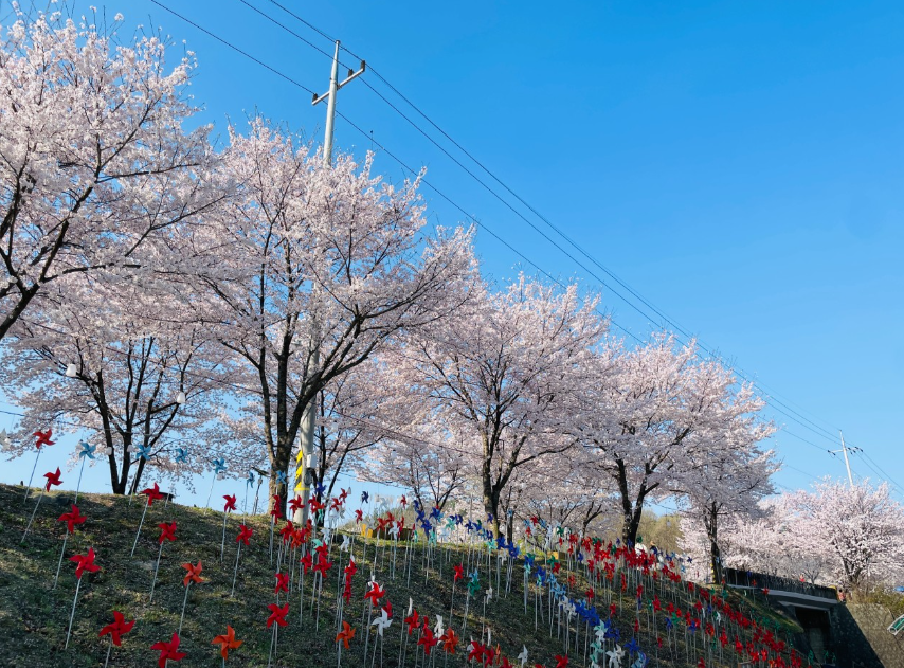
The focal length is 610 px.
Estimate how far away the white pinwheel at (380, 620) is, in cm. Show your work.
Endpoints: (389, 614), (376, 632)
Physical size ≈ 28.2 cm
Apparent size = √((389 - 376)² + (632 - 614)²) = 22 px
Depth = focal length × physical size / apparent size = 610 × 28.2 / 22 = 781.9 cm
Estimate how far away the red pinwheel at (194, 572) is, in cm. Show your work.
Endpoints: (185, 562), (187, 586)
Physical size ≈ 26.6 cm
Apparent size = √((187 - 185)² + (586 - 562)²) = 24 px
Depth = focal length × physical size / apparent size = 610 × 26.6 / 24 = 676.1 cm
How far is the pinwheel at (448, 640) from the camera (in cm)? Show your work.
Endpoints: (449, 627), (449, 653)
Physical size ≈ 33.9 cm
Apparent size = 653 - 627 = 26 px
Depth = focal length × physical size / apparent size = 610 × 33.9 / 26 = 795.3 cm
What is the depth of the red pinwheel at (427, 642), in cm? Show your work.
Endpoints: (425, 625), (429, 656)
Physical size ≈ 38.0 cm
Apparent size = √((429 - 425)² + (656 - 625)²) = 31 px
Depth = focal length × physical size / apparent size = 610 × 38.0 / 31 = 747.7 cm
